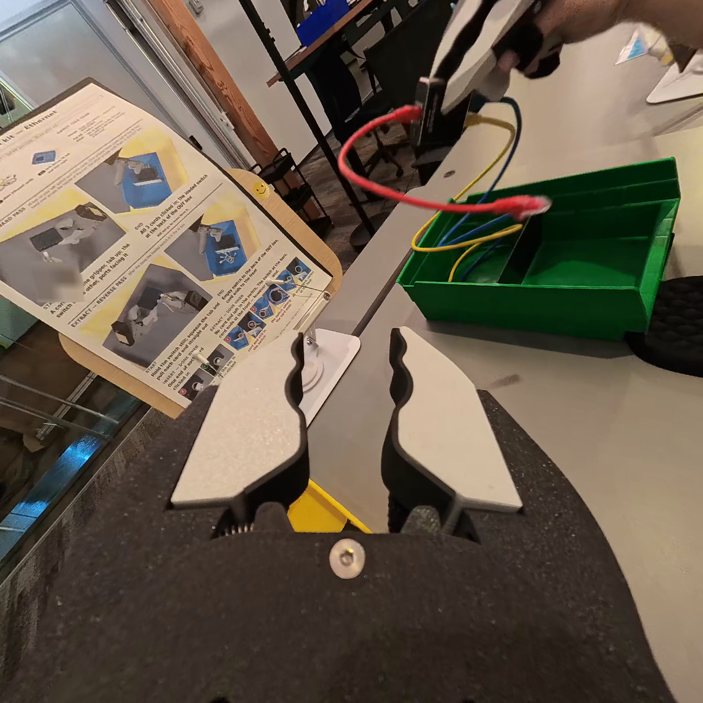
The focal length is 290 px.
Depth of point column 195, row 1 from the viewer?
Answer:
356.7 centimetres.
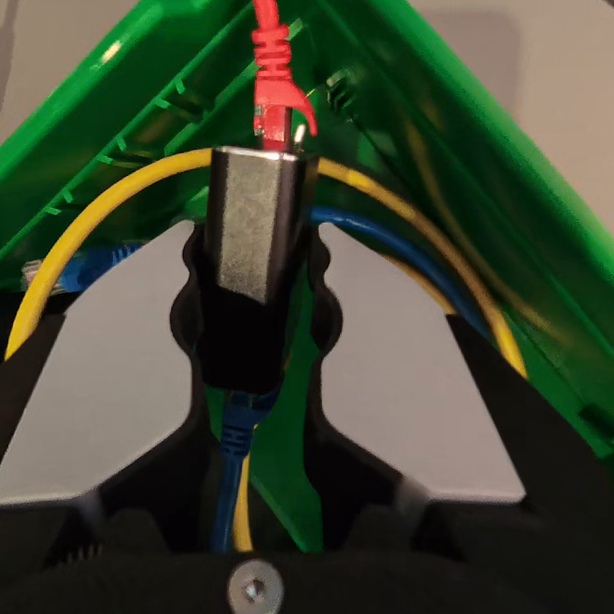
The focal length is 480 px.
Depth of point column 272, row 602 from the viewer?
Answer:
5.4 centimetres.
